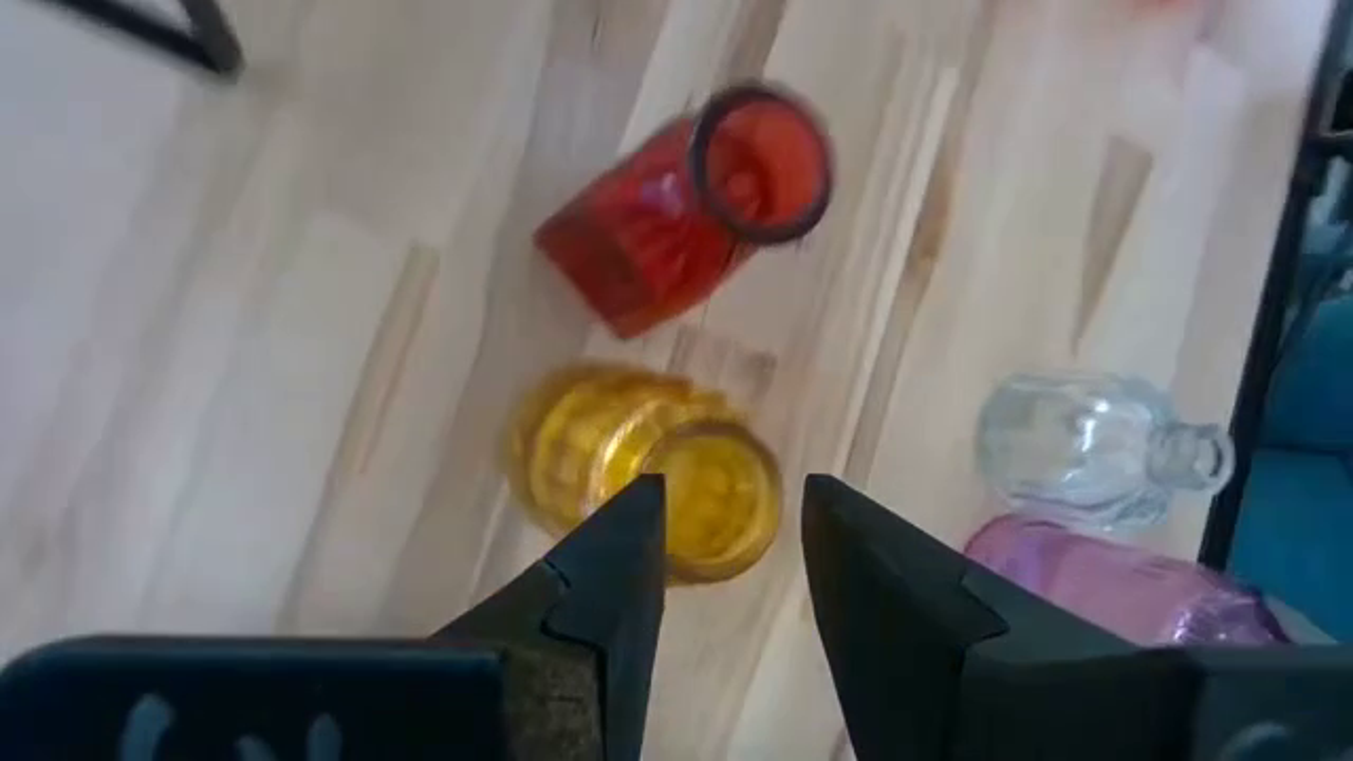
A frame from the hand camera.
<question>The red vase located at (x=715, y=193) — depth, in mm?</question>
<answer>152 millimetres</answer>
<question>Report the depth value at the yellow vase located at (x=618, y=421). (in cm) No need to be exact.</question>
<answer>16 centimetres</answer>
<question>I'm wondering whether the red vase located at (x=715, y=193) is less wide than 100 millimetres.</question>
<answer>Yes</answer>
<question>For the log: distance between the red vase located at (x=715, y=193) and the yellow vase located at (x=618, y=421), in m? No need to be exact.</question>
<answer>0.06 metres</answer>
